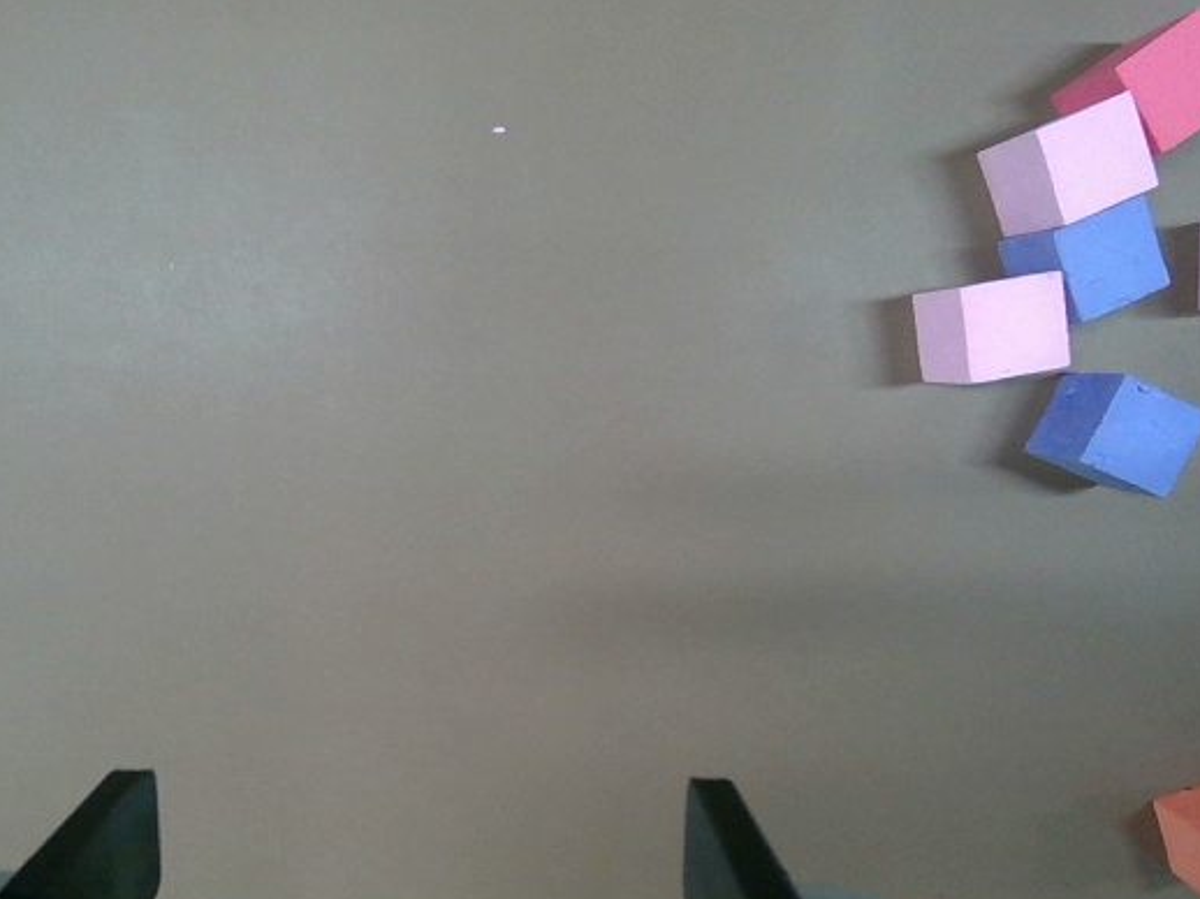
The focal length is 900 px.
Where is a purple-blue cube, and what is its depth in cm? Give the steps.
Pixel: (1113, 429)
Endpoints: (1094, 480), (1143, 382)
Span in pixels = √((1143 - 1094)² + (480 - 382)²) = 110 px
Actual span ≈ 6.6 cm
Distance from the camera = focal length × actual span / span in pixels = 900 × 6.6 / 110 = 54.0 cm
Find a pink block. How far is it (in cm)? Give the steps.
Pixel: (1083, 163)
Endpoints: (1051, 124), (1088, 214)
Span in pixels = √((1088 - 1051)² + (214 - 124)²) = 97 px
Actual span ≈ 5.9 cm
Distance from the camera = focal length × actual span / span in pixels = 900 × 5.9 / 97 = 54.7 cm
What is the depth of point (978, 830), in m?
0.661
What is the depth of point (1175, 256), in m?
0.607
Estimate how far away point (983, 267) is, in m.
0.606
